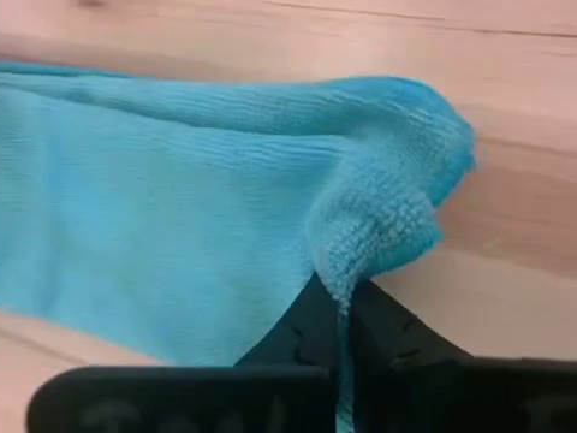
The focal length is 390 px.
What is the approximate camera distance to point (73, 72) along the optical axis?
147mm

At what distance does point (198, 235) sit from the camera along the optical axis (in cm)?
14.0

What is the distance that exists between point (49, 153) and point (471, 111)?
0.150 metres

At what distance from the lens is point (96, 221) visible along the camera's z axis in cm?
15.0

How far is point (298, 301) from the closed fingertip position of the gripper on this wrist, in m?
0.026

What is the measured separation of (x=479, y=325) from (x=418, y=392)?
0.087 metres

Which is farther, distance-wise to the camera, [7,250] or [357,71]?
[7,250]

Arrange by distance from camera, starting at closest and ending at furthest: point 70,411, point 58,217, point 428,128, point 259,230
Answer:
point 70,411 → point 428,128 → point 259,230 → point 58,217

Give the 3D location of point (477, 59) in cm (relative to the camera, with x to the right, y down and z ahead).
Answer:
(5.5, -4.6, 11.3)

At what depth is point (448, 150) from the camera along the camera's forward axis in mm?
111

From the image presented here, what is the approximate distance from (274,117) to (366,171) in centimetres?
3.5

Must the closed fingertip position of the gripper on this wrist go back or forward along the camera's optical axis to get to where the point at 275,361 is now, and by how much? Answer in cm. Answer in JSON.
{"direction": "back", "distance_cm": 5.0}

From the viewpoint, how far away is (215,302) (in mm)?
142

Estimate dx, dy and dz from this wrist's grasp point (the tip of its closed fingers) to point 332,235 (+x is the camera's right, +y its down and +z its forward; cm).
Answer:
(0.1, -1.4, 0.0)

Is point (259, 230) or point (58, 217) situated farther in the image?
point (58, 217)

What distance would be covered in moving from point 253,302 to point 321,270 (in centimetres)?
4.3

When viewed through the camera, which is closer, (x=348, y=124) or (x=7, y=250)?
(x=348, y=124)

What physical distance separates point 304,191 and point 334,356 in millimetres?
68

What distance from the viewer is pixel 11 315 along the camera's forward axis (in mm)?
178

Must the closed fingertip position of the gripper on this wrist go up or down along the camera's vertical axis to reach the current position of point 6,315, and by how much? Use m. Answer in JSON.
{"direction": "down", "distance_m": 0.027}

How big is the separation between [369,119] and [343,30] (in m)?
0.031

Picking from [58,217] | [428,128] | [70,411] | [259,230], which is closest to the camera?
[70,411]

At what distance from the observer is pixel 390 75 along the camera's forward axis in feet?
0.393

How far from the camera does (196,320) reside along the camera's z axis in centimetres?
14.5

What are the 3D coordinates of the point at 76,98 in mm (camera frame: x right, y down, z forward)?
(-78, -44, 144)

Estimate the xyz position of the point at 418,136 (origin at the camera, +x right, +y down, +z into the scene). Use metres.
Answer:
(0.038, -0.023, 0.113)

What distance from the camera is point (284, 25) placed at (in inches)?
4.99
